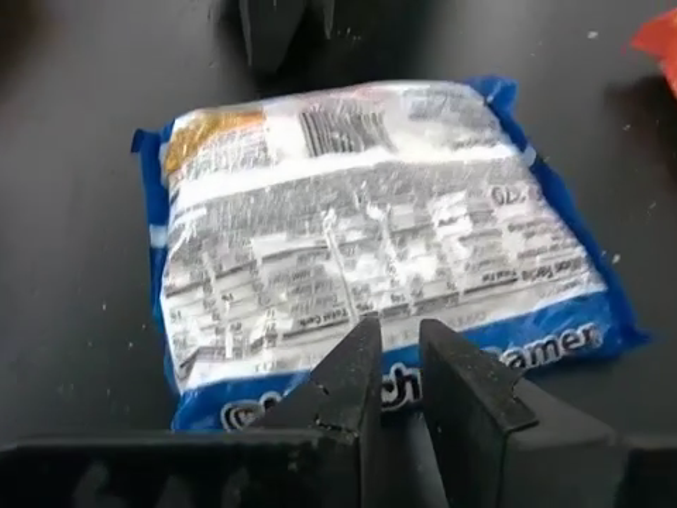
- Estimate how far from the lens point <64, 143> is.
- Approximately 18.2 cm.
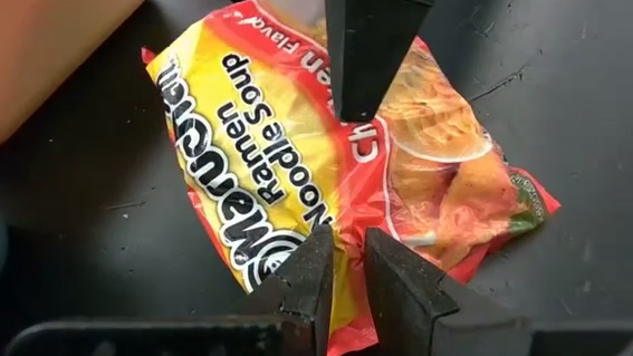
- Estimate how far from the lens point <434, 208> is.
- Approximately 10.6 cm.
